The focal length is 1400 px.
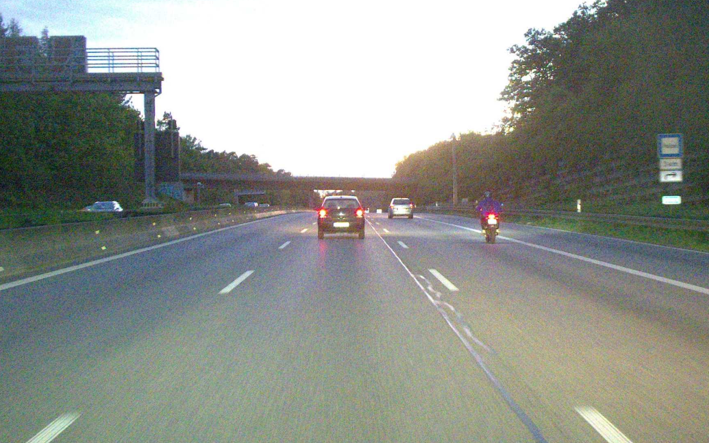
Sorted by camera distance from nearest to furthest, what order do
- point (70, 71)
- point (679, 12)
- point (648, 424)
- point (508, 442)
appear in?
1. point (508, 442)
2. point (648, 424)
3. point (70, 71)
4. point (679, 12)

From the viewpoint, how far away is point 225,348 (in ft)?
43.8

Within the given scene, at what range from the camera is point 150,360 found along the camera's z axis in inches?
488

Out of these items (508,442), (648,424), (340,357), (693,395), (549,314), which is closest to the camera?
(508,442)

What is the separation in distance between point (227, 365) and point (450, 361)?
197 centimetres

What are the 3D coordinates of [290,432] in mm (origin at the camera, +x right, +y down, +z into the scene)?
(-405, 1316, 8779)

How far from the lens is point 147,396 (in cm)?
1020

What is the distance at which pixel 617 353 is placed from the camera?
42.5 ft

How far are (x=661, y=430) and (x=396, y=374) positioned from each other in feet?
10.1

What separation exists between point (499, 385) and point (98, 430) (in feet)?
11.3

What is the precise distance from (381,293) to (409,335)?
5.56m

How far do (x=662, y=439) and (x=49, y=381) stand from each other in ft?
16.3

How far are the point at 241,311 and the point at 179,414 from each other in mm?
7964

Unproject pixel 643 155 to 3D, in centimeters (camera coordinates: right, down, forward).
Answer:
(1446, -328, 6974)

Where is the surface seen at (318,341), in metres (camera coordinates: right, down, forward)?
(-0.36, 1.18, 13.86)

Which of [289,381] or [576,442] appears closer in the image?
[576,442]

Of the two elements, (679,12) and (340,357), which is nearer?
(340,357)

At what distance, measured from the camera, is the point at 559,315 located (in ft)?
55.8

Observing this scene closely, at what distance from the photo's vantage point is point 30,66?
185ft

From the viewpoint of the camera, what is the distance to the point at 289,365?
12065mm

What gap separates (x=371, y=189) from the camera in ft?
150

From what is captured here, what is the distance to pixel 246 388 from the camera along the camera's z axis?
34.9 feet

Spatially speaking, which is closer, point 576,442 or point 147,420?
point 576,442
